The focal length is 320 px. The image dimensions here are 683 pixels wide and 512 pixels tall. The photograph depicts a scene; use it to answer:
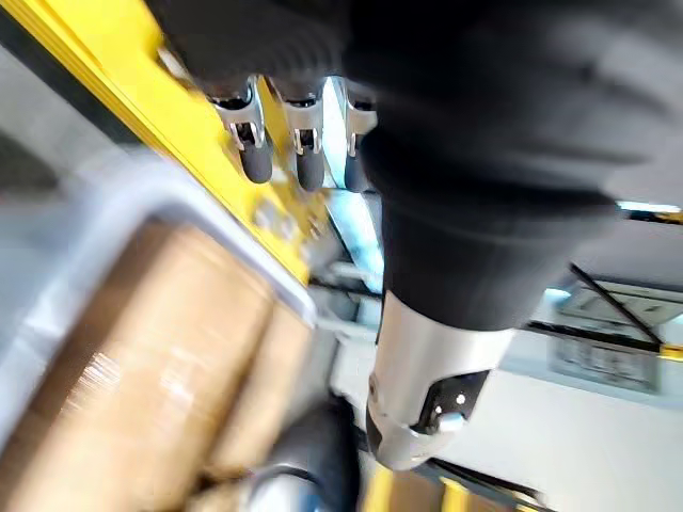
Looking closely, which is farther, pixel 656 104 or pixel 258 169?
pixel 258 169

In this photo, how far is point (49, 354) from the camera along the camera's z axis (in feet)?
0.491

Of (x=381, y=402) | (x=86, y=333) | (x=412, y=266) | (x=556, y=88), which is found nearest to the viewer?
(x=556, y=88)

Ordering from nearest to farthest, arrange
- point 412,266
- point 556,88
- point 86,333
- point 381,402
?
point 556,88, point 412,266, point 381,402, point 86,333

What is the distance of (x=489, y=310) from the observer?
71 mm

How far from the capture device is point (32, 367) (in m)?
0.143

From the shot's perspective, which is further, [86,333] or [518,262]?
[86,333]

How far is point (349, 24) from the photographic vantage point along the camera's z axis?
0.053 meters

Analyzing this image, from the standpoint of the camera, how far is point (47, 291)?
0.149 metres

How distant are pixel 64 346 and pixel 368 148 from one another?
0.190 m

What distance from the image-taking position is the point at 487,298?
69mm

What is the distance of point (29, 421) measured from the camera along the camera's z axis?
14.9 cm

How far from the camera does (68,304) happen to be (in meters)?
0.154

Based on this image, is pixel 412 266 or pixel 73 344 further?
pixel 73 344

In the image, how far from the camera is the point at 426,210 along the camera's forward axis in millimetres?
62

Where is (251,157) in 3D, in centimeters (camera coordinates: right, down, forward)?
(-5.1, -5.5, 16.4)

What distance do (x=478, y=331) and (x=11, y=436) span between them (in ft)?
0.695

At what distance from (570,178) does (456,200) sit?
0.019 metres

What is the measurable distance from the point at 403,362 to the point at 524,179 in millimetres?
57

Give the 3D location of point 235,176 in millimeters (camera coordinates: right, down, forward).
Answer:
(-226, -175, 631)

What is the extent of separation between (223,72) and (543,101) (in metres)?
0.074

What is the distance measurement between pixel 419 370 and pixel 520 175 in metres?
0.056

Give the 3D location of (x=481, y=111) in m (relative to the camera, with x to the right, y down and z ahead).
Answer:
(0.020, -0.023, 0.049)
